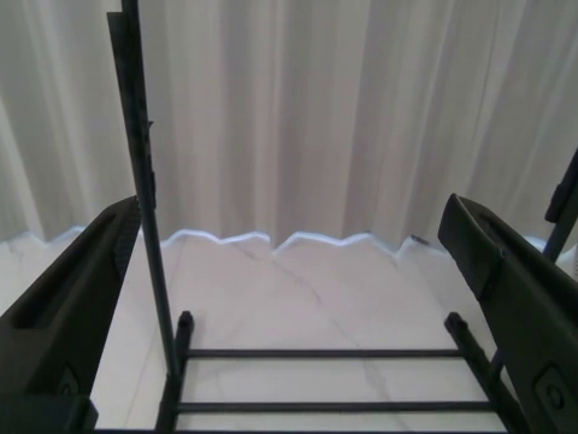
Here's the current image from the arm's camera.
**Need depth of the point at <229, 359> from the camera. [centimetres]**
91.9 centimetres

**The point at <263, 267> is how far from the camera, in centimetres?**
124.1 centimetres

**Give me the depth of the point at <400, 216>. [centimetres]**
131.2 centimetres

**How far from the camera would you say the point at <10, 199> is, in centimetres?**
119.8 centimetres

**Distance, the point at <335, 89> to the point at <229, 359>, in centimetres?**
79.4 centimetres

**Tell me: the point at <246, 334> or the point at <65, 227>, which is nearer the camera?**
the point at <246, 334>

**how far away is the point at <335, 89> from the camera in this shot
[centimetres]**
115.0 centimetres

